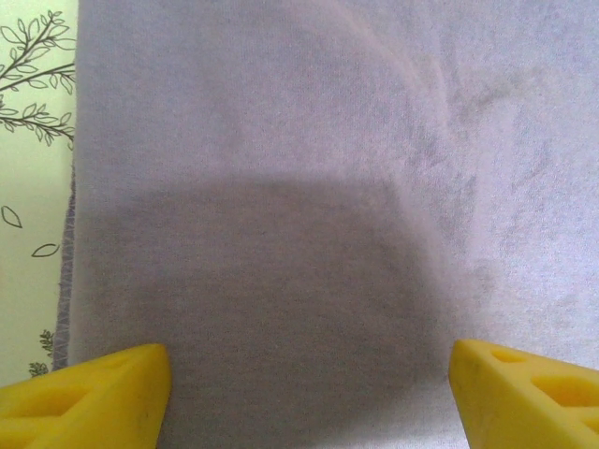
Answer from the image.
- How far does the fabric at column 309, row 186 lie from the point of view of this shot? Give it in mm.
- 109 mm or so.
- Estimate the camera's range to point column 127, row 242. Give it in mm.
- I'd estimate 100 mm.
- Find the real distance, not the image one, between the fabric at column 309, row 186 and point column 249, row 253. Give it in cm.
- About 3 cm.
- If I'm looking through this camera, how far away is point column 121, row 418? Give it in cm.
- Close to 7 cm.
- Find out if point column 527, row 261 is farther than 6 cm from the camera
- yes
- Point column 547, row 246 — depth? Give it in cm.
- I'd estimate 12 cm.
